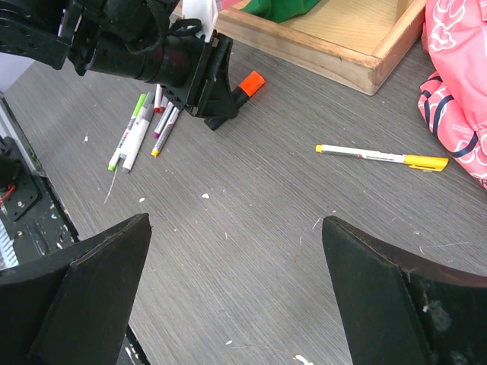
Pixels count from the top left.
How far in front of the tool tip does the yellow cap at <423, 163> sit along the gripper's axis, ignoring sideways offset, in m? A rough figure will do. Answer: I'd say 0.15 m.
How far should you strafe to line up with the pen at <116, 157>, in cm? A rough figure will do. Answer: It's 20 cm left.
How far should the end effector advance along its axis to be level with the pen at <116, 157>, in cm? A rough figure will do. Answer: Around 26 cm to go.
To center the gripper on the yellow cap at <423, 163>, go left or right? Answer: I'm going with right.
